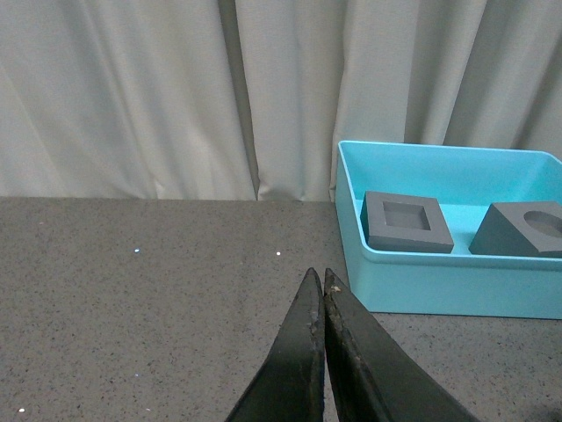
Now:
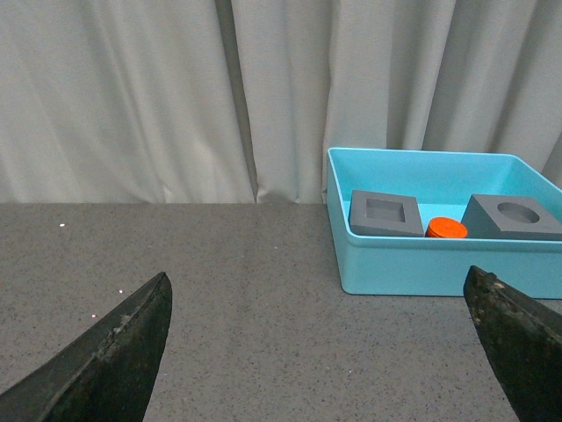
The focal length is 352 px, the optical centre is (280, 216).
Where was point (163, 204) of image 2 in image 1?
[155, 200]
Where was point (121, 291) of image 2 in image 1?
[102, 304]
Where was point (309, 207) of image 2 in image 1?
[316, 205]
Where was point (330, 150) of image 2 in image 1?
[341, 144]
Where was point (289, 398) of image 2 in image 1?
out of view
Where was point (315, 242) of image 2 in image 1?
[322, 247]
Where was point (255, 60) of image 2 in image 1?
[257, 39]
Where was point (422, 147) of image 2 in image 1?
[444, 141]
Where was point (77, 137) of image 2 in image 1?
[56, 125]
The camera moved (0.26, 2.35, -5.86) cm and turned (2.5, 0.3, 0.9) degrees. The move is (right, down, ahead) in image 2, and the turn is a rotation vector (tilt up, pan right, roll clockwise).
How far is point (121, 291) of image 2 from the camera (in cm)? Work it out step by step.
In image 1: (102, 304)
Lens distortion: small
Without the rotation = (102, 304) rotated by (-2.5, -0.3, -0.9) degrees = (99, 324)
Shift in y = 324 - 291 = 33 px
Pixels from centre = 324 - 216 = 108 px
Depth = (focal length · move down - pixels from centre · move ahead) / shift = (352 · 2.35 - 108 · (-5.86)) / 33 = (827.2 - (-632.88)) / 33 = 1460.08 / 33 = 44.2 cm
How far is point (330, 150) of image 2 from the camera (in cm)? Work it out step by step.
In image 1: (341, 144)
Lens distortion: small
Without the rotation = (341, 144) rotated by (-2.5, -0.3, -0.9) degrees = (338, 159)
Shift in y = 159 - 150 = 9 px, too small to triangulate
Depth by eye ≈ 57.3 cm
